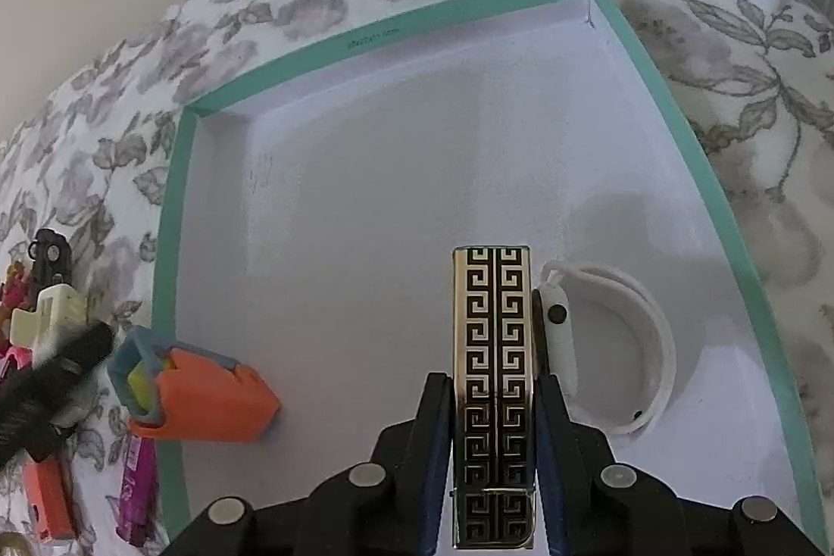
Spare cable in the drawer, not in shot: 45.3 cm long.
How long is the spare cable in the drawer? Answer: 45.3 cm
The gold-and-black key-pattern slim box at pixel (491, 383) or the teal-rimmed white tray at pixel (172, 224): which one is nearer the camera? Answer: the gold-and-black key-pattern slim box
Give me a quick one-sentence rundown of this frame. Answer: A gripper holds a patterned slim item over a shallow white tray on floral fabric, with a white looped strap in the tray and assorted small colourful items off to the left.
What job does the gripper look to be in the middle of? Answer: It looks to be moving small items into or out of a tray.
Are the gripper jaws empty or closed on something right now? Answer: They're closed on an item.
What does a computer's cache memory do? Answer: It keeps frequently used data close to the processor so it can be fetched faster.
